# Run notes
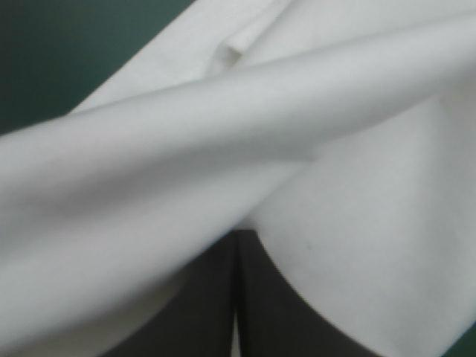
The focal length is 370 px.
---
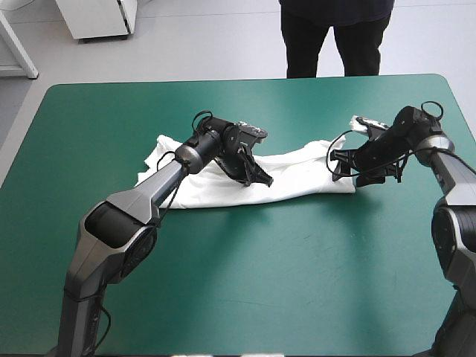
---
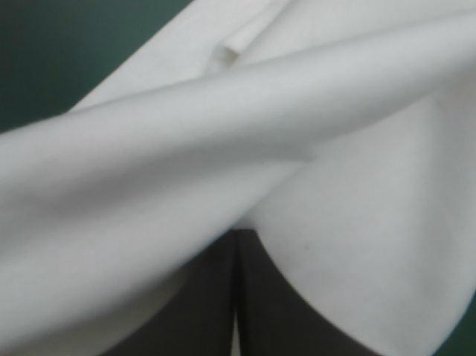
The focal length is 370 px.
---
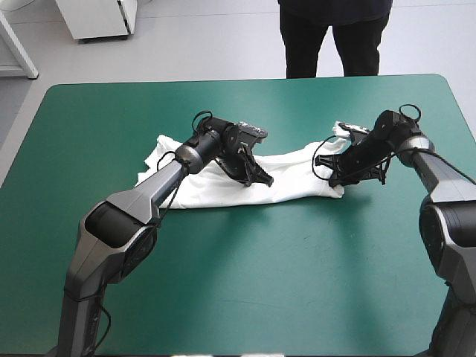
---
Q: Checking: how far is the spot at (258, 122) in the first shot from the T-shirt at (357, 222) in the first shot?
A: Approx. 2.1 inches
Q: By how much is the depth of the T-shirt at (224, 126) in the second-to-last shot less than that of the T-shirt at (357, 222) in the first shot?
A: 1.1 inches
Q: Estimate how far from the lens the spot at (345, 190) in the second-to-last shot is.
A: Approx. 4.9 inches
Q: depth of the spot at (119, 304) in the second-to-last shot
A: Approx. 4.0 inches
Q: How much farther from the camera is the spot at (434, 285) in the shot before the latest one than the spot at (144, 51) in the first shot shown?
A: 0.8 inches
